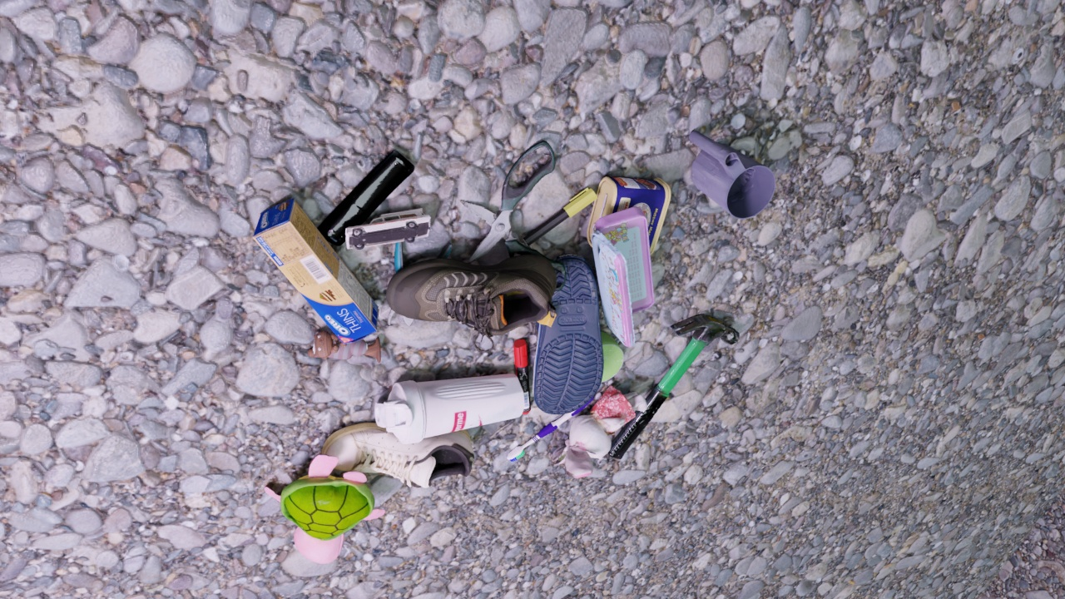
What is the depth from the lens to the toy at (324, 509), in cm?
118.0
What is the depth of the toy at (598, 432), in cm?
132.2
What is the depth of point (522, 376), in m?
1.236
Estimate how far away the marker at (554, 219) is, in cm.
111.4
